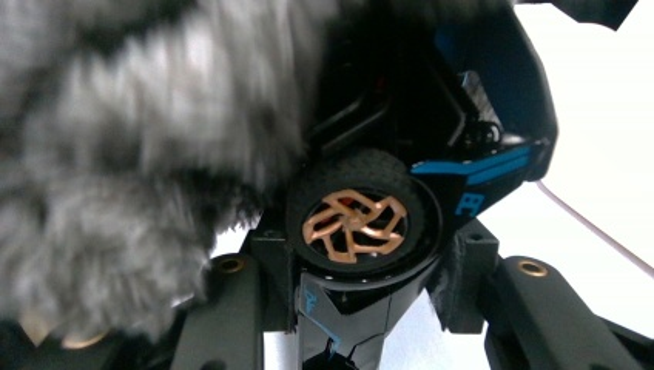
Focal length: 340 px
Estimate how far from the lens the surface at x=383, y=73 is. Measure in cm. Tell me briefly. The camera is 6.3 cm from the surface at x=383, y=73.
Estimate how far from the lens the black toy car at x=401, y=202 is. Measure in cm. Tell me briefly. The camera is 6.7 cm from the black toy car at x=401, y=202.
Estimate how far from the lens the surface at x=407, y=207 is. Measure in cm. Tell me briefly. The camera is 6.7 cm from the surface at x=407, y=207.
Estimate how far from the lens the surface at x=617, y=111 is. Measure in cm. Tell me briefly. The camera is 30.3 cm from the surface at x=617, y=111.
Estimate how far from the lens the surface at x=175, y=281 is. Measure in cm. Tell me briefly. The camera is 5.5 cm from the surface at x=175, y=281.
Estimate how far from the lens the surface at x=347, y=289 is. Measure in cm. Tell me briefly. The camera is 7.4 cm from the surface at x=347, y=289.
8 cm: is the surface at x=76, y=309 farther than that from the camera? no
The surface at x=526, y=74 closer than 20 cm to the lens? yes
